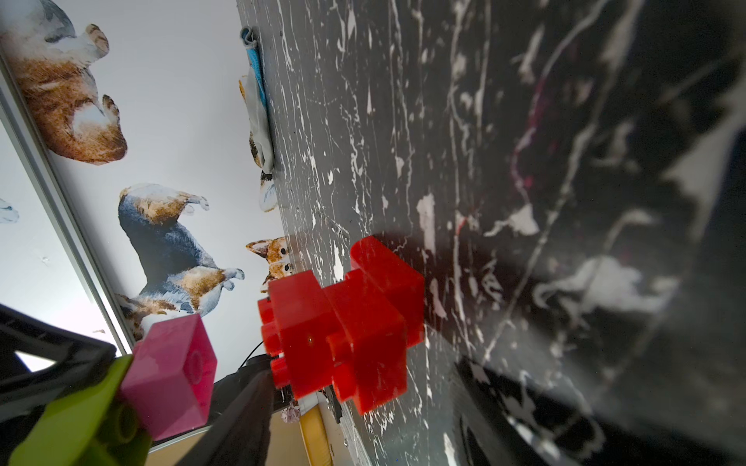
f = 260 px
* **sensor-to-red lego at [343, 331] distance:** 3.4 in
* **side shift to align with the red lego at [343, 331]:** left: 0.3 in
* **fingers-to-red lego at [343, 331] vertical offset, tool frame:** up: 0.9 in
